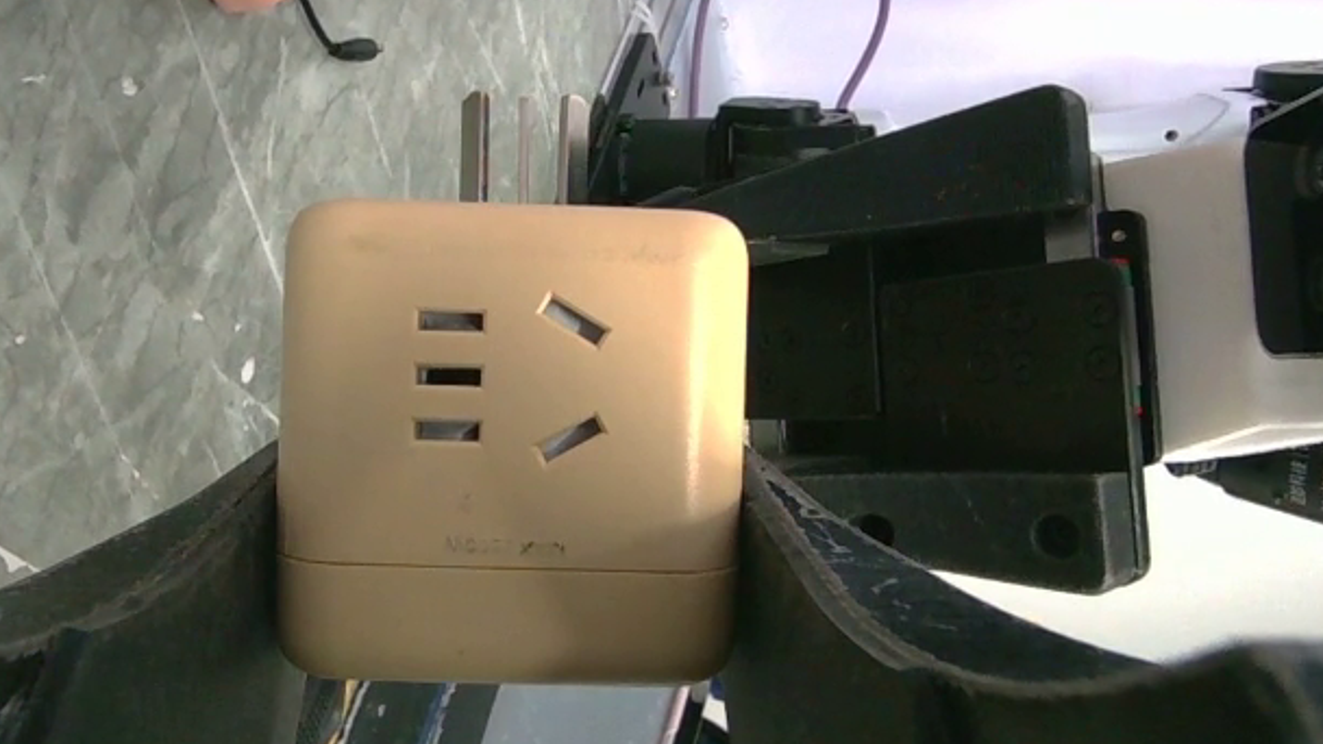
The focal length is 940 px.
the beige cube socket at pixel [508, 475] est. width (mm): 55
